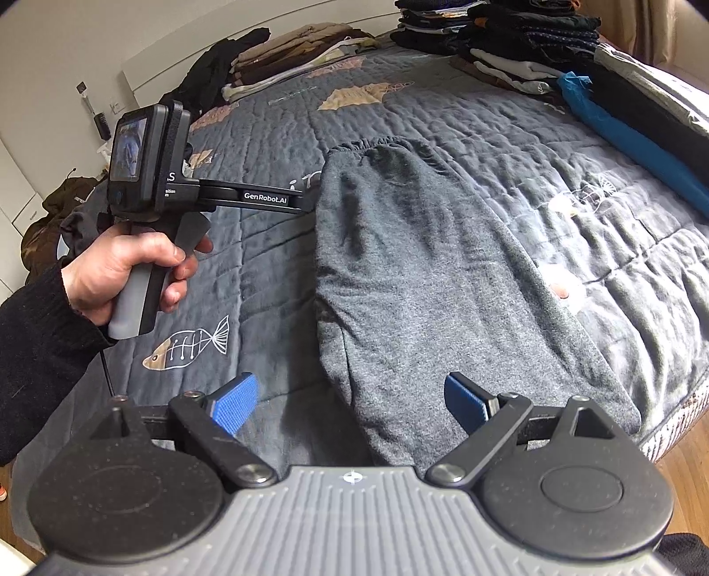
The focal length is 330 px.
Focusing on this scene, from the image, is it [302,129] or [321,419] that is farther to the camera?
[302,129]

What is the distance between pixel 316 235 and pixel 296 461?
0.25m

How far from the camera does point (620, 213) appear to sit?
0.31 meters

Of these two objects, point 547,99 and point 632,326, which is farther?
point 547,99

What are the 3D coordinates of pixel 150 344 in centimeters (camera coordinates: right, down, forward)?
(-27.4, 5.9, 38.8)

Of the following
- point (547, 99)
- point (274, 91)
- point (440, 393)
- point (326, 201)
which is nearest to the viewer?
point (440, 393)

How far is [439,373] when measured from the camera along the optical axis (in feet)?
0.77

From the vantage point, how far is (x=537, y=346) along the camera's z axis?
232 millimetres

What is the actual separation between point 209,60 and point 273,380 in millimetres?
1425

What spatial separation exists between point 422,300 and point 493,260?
81 mm

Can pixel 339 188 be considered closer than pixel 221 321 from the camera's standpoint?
No

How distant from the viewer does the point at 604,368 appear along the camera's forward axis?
19.7cm

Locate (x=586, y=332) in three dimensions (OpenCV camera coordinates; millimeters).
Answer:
(209, 28, 242)

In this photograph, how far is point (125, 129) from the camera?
169 millimetres

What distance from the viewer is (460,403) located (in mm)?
112

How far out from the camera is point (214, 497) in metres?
0.05

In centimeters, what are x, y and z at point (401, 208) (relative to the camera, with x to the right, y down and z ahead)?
(5.7, -10.9, 37.8)

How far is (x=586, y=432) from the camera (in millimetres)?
72

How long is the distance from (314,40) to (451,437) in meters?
1.52

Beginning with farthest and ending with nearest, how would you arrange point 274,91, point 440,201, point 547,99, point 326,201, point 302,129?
point 274,91, point 302,129, point 547,99, point 326,201, point 440,201

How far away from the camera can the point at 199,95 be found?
109.1 cm

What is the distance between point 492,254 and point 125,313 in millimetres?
322

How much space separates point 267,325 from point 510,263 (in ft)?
0.85
